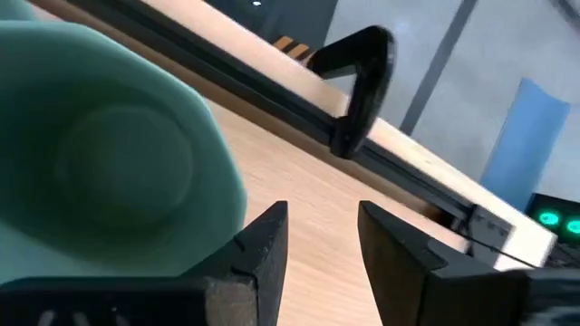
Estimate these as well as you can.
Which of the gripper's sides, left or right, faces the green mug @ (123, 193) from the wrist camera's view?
left
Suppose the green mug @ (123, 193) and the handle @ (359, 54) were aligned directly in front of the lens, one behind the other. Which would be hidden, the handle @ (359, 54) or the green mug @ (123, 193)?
the handle
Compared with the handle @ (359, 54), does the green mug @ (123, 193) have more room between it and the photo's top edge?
yes
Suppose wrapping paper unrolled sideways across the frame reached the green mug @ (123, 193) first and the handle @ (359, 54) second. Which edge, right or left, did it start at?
left
